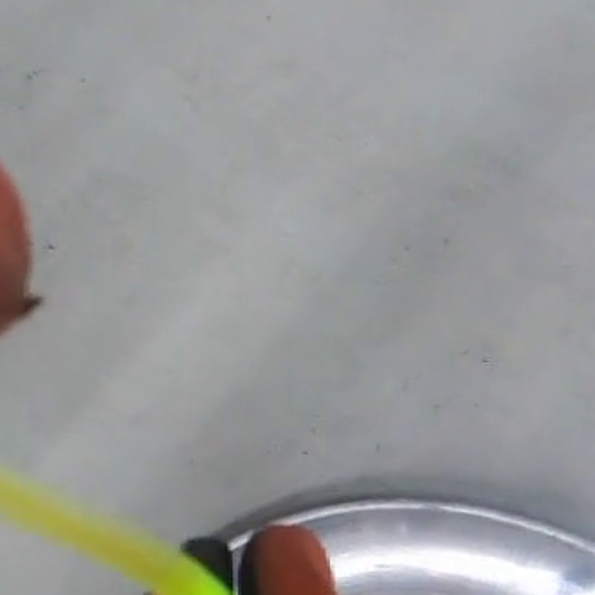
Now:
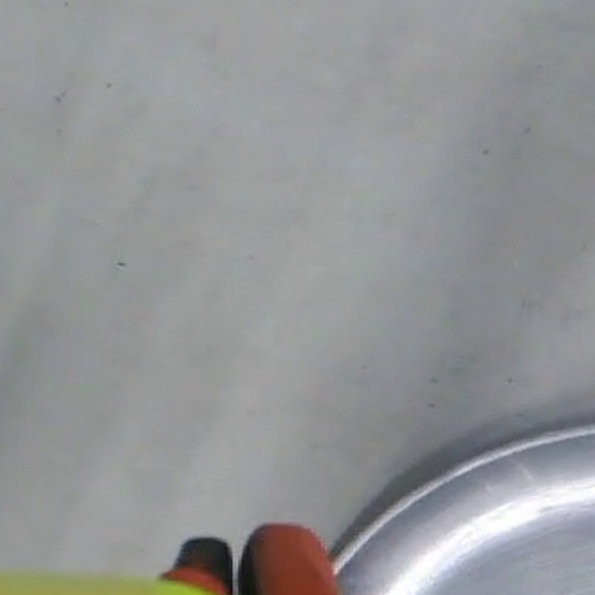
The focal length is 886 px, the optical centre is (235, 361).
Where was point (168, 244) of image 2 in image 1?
[101, 242]
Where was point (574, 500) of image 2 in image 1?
[405, 563]
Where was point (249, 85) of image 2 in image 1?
[216, 124]
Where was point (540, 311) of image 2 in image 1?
[417, 394]
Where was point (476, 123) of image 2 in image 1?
[405, 220]
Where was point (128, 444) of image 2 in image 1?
[11, 417]
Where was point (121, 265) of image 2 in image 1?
[50, 249]
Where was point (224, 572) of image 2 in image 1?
on the gripper
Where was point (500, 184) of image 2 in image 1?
[411, 278]
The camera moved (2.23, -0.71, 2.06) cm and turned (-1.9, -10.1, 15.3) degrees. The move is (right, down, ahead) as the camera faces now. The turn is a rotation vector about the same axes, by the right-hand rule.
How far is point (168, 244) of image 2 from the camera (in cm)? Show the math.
In image 1: (101, 242)
Lens distortion: small
With the camera's turn undone = (101, 242) rotated by (1.9, 10.1, -15.3) degrees = (226, 233)
Parallax in x = 226 - 168 = 58 px
Pixels from centre = 226 - 235 = -9 px
Depth = (focal length * move right - pixels from centre * move ahead) / parallax = (886 * 2.23 - (-9) * 2.06) / 58 = (1975.78 - (-18.54)) / 58 = 1994.32 / 58 = 34.4 cm
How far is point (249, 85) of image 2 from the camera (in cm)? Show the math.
In image 1: (216, 124)
Lens distortion: small
With the camera's turn undone = (216, 124) rotated by (1.9, 10.1, -15.3) degrees = (305, 84)
Parallax in x = 305 - 249 = 56 px
Pixels from centre = 305 - 235 = 70 px
Depth = (focal length * move right - pixels from centre * move ahead) / parallax = (886 * 2.23 - 70 * 2.06) / 56 = (1975.78 - 144.2) / 56 = 1831.58 / 56 = 32.7 cm
